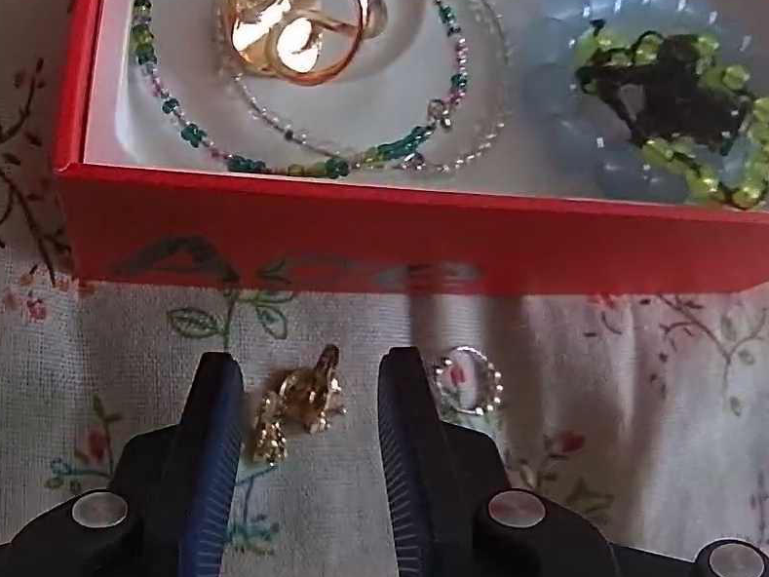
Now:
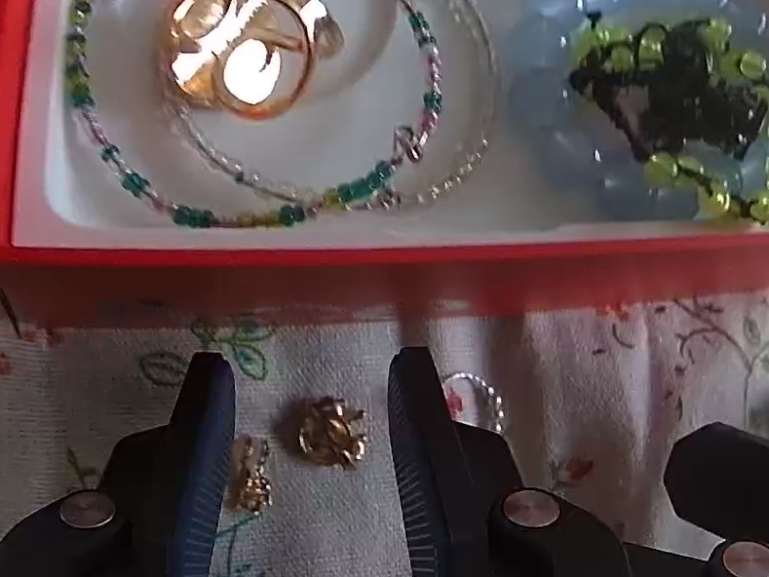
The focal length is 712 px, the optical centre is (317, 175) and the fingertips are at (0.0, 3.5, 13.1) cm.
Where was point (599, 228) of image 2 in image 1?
[600, 205]
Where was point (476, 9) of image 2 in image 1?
[494, 10]
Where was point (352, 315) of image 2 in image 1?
[370, 280]
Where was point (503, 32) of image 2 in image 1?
[518, 32]
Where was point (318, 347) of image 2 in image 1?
[336, 311]
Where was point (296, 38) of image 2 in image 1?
[341, 19]
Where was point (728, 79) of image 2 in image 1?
[713, 87]
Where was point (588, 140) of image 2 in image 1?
[592, 127]
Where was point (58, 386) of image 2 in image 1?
[88, 335]
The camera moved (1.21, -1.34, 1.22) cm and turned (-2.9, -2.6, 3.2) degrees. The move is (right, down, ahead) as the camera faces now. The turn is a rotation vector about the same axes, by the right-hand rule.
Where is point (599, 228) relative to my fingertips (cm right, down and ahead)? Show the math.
Match in image 1: (600, 205)
Lens distortion: large, but it mostly cancels out here
With the camera's turn undone = (600, 205) rotated by (2.9, 2.6, -3.2) degrees = (638, 152)
Disparity in y = 152 - 228 = -76 px
Pixels from centre = 152 - 175 = -23 px
Depth = (focal length × move down - pixels from centre × move ahead) / disparity = (712 × (-1.34) - (-23) × 1.22) / (-76) = (-954.08 - (-28.06)) / (-76) = -926.02 / (-76) = 12.2 cm
Right of the camera ≈ 5.1 cm
Down from the camera ≈ 1.0 cm
From the fingertips = (right, down, depth) - fingertips = (5.1, 1.0, 12.2) - (0.0, 3.5, 13.1) = (5.1, -2.5, -0.9) cm
Between the fingers? no
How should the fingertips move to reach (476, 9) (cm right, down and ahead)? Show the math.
Match in image 1: (494, 10)
Lens distortion: small
With the camera's turn undone = (494, 10) rotated by (2.9, 2.6, -3.2) degrees = (521, -42)
Disparity in y = -42 - 9 = -51 px
Pixels from centre = -42 - 175 = -217 px
Depth = (focal length × move down - pixels from centre × move ahead) / disparity = (712 × (-1.34) - (-217) × 1.22) / (-51) = (-954.08 - (-264.74)) / (-51) = -689.34 / (-51) = 13.5 cm
Right of the camera ≈ 3.1 cm
Down from the camera ≈ -3.3 cm
From the fingertips = (right, down, depth) - fingertips = (3.1, -3.3, 13.5) - (0.0, 3.5, 13.1) = (3.1, -6.8, 0.4) cm
Between the fingers? no
